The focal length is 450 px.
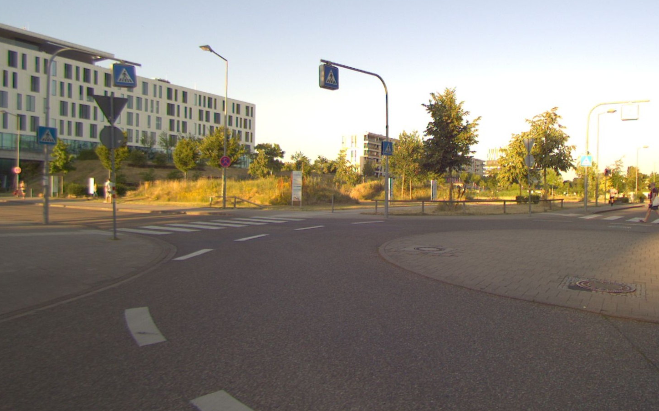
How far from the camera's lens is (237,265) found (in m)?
8.72

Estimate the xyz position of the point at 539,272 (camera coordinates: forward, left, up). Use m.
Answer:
(7.54, -3.67, -1.12)

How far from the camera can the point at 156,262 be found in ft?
31.2

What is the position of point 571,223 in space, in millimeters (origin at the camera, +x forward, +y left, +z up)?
(16954, -9611, -681)

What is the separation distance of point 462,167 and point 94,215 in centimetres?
1916

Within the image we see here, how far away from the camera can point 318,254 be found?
996 cm

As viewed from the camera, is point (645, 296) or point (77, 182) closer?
point (645, 296)

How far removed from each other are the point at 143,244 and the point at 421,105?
17.7m

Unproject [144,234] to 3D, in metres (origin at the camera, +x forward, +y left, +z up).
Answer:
(14.17, 5.52, -0.83)

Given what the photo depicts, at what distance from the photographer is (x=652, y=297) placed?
19.4 ft

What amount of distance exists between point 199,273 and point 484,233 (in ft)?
29.4

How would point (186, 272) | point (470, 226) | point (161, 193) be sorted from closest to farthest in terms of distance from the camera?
point (186, 272) < point (470, 226) < point (161, 193)

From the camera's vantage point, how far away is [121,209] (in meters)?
26.4

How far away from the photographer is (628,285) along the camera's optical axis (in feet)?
21.6

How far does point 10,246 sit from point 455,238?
10780 millimetres

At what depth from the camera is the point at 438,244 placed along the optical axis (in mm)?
11021

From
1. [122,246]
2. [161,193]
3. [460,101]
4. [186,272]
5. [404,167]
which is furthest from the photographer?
[404,167]

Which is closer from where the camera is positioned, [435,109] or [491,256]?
[491,256]

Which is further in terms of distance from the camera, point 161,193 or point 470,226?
point 161,193

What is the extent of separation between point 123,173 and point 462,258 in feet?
217

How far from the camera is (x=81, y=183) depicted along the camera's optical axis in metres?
55.9

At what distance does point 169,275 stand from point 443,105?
65.7ft

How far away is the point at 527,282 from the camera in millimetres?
6838
